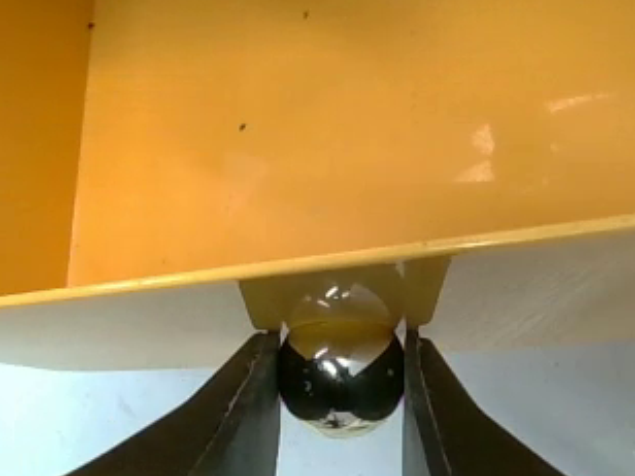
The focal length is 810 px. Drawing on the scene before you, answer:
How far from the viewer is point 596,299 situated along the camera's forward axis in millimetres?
120

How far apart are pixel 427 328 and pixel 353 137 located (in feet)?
0.225

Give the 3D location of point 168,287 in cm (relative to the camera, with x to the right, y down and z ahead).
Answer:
(-2.1, 0.7, 11.6)

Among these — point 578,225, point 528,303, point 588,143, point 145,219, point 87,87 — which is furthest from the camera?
point 87,87

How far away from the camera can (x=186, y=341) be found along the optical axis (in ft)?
0.516

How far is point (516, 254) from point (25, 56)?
0.171 m

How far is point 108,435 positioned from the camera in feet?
1.104

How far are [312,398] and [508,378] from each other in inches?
5.80

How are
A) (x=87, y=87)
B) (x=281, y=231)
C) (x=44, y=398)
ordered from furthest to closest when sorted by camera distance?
(x=44, y=398) > (x=87, y=87) > (x=281, y=231)

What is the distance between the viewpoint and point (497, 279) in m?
0.109

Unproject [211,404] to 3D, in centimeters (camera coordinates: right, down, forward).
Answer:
(-1.4, 2.2, 10.8)

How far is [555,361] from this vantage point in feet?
0.841

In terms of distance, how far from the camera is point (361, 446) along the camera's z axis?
281 mm

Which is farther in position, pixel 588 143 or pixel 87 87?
pixel 87 87

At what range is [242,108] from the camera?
8.45 inches

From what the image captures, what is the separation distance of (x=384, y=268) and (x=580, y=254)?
0.082 ft

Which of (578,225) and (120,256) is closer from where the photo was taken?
(578,225)

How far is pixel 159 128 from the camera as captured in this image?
0.226 meters

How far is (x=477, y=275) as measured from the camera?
108 mm

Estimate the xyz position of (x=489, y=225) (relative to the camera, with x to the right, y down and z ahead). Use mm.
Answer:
(37, -3, 173)

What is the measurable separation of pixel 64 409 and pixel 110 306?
0.244 m

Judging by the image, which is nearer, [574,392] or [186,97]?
[186,97]

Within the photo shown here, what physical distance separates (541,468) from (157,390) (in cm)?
26.3
